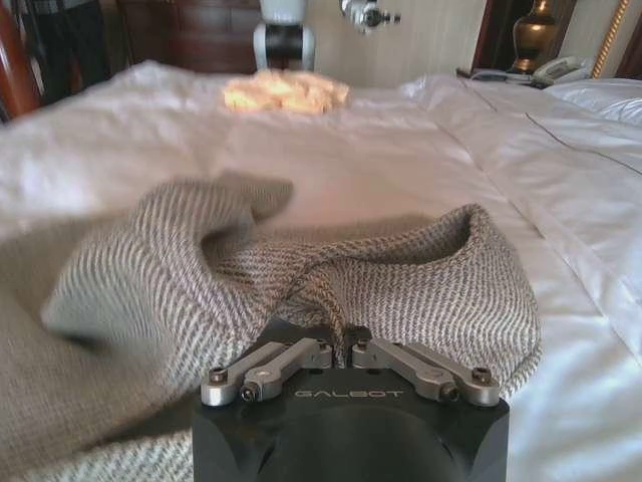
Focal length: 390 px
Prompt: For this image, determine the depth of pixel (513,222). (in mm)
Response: 591

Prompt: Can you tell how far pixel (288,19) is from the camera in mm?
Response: 1635

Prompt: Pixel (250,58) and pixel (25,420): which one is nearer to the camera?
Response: pixel (25,420)

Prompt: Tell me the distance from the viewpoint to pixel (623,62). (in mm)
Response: 1710

